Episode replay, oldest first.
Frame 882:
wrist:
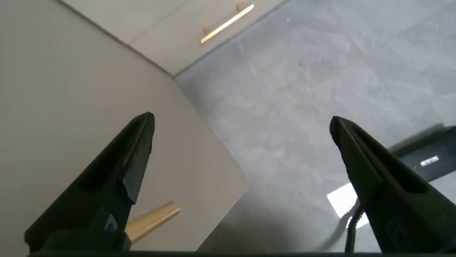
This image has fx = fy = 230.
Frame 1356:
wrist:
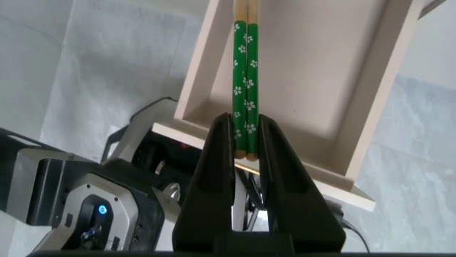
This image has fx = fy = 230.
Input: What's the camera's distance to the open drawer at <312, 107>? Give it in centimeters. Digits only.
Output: 56.0
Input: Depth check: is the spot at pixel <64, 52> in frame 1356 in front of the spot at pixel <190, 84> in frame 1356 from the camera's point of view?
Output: Nope
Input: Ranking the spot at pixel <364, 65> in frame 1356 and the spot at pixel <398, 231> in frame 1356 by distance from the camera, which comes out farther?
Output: spot at pixel <398, 231> in frame 1356
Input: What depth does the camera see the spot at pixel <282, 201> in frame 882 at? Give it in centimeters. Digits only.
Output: 70.5
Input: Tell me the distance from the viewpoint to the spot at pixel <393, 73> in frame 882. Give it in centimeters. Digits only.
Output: 66.3
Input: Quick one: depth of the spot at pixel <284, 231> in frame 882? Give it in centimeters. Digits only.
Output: 70.7
